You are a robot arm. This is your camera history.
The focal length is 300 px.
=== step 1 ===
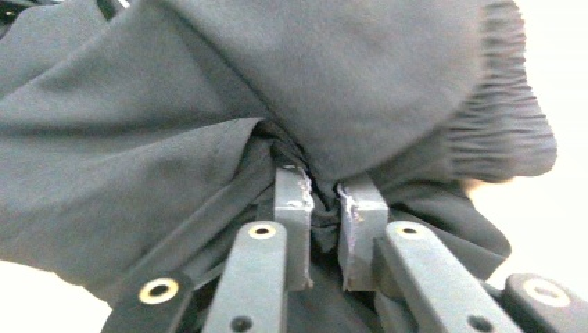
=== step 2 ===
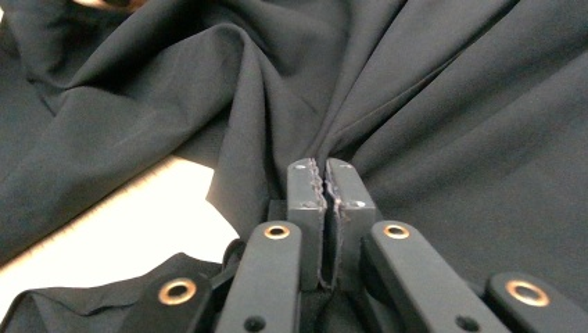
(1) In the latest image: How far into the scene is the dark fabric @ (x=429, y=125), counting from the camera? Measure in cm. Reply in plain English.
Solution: The dark fabric @ (x=429, y=125) sits about 14.2 centimeters away.
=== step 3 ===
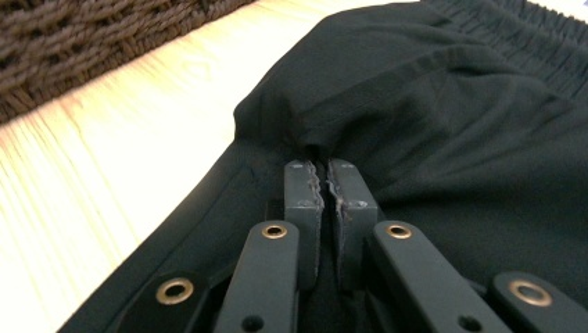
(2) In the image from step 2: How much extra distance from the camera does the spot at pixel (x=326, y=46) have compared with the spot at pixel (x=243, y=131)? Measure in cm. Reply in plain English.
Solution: Close to 2.9 centimeters.
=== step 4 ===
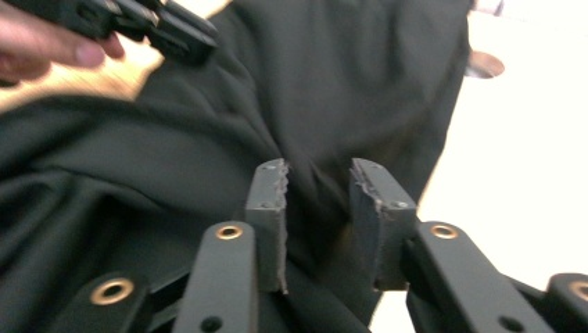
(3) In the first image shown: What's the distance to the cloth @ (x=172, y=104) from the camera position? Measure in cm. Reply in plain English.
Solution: The depth is 10.8 centimeters.
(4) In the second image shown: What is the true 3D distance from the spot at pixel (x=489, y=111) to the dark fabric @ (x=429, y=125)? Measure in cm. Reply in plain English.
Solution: I'd say 3.2 centimeters.
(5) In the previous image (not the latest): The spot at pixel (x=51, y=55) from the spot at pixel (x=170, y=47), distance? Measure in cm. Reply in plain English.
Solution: My estimate is 5.6 centimeters.
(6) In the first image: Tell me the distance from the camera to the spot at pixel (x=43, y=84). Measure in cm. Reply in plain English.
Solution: Looks like 12.0 centimeters.
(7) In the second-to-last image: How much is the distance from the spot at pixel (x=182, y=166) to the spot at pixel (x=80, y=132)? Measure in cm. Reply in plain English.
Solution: That's roughly 5.7 centimeters.
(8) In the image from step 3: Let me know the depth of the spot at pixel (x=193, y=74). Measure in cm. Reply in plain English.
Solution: Its depth is about 16.2 centimeters.
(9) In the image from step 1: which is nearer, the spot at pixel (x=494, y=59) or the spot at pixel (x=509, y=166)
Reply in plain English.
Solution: The spot at pixel (x=509, y=166) is the nearer one.
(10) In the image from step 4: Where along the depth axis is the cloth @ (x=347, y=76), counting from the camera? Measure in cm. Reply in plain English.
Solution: Looks like 20.1 centimeters.
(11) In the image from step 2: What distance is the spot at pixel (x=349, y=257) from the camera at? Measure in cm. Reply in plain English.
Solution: Somewhere near 8.0 centimeters.
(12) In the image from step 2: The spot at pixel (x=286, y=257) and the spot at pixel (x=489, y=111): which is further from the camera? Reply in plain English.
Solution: That's the spot at pixel (x=489, y=111).
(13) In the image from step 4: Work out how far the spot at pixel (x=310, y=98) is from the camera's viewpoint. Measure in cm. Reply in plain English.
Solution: Approximately 19.1 centimeters.
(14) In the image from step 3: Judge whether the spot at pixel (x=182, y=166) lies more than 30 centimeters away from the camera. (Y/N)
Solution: N.
